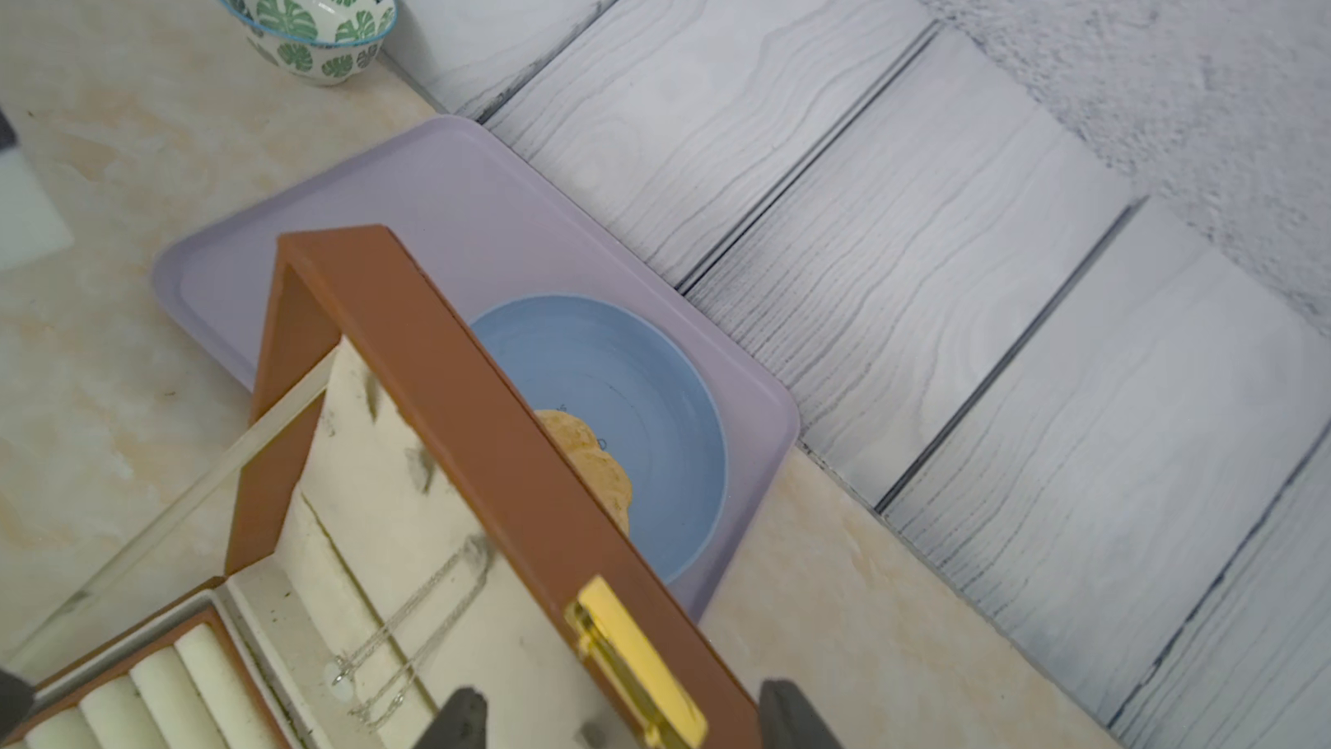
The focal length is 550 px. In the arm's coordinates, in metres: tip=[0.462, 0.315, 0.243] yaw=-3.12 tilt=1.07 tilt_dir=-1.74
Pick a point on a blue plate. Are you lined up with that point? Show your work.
Blue plate: pixel (587, 361)
Where the gripper would land if lowered straight down: (604, 701)
Error right in the picture ≈ 0.047 m (measured parallel to the ground, though from here the point appears left of the landing spot)
Error up in the picture ≈ 0.211 m
Picture right, in the arm's axes = (cos(yaw), sin(yaw)) = (cos(-3.12), sin(-3.12)) = (-1.000, -0.022)
Picture up, in the arm's axes = (-sin(yaw), cos(yaw)) = (0.022, -1.000)
Move = error right · picture right + error up · picture up = 0.047 · (-1.000, -0.022) + 0.211 · (0.022, -1.000) = (-0.042, -0.212) m
Goal = tip + move = (0.462, 0.315) + (-0.042, -0.212) = (0.420, 0.103) m
Length of the move = √((-0.042)² + (-0.212)²) = 0.216 m
Lined up (within 0.02 m)? 0.216 ≥ 0.02, so no
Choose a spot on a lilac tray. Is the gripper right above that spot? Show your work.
Lilac tray: pixel (499, 237)
Where the gripper would land if lowered straight down: (604, 701)
Error right in the picture ≈ -0.026 m
Error up in the picture ≈ 0.305 m
Picture right, in the arm's axes = (cos(yaw), sin(yaw)) = (cos(-3.12), sin(-3.12)) = (-1.000, -0.022)
Picture up, in the arm's axes = (-sin(yaw), cos(yaw)) = (0.022, -1.000)
Move = error right · picture right + error up · picture up = -0.026 · (-1.000, -0.022) + 0.305 · (0.022, -1.000) = (0.033, -0.304) m
Goal = tip + move = (0.462, 0.315) + (0.033, -0.304) = (0.495, 0.011) m
Length of the move = √(0.033² + (-0.304)²) = 0.306 m
Lined up (within 0.02 m)? 0.306 ≥ 0.02, so no
